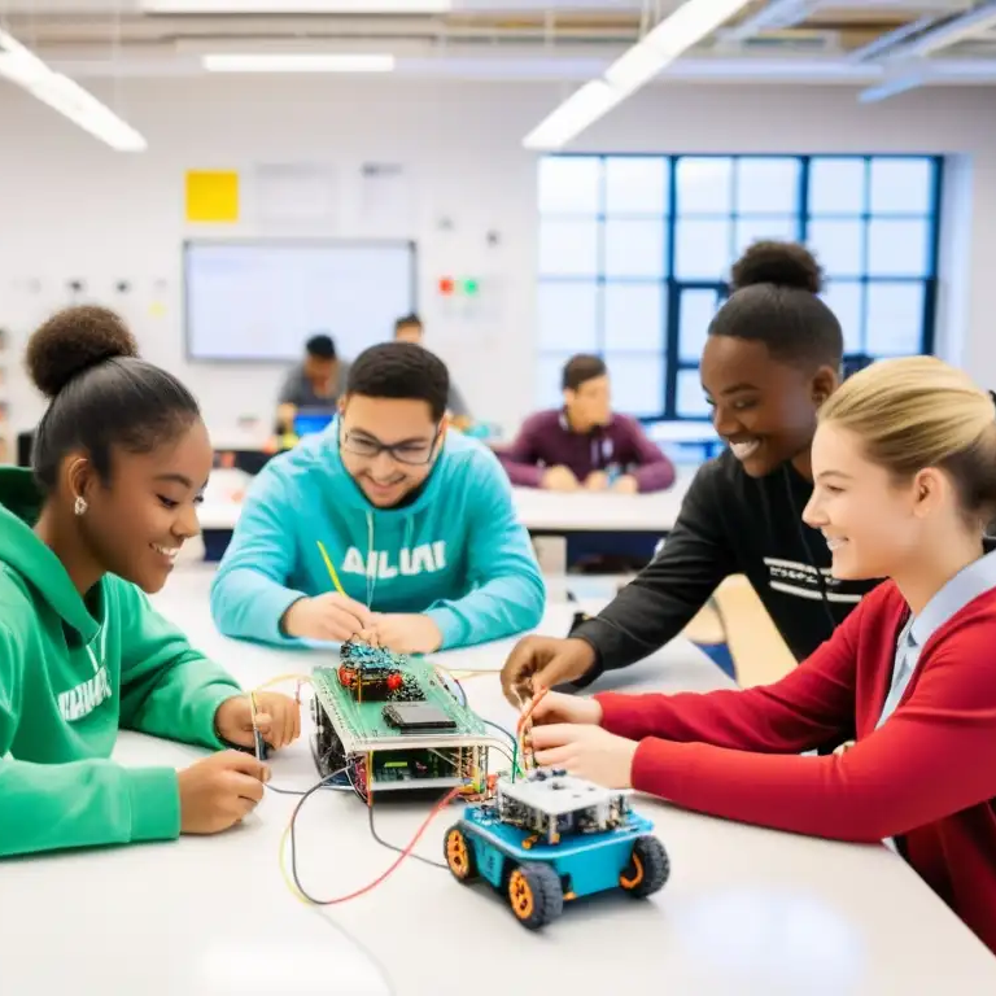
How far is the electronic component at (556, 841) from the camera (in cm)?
110.9
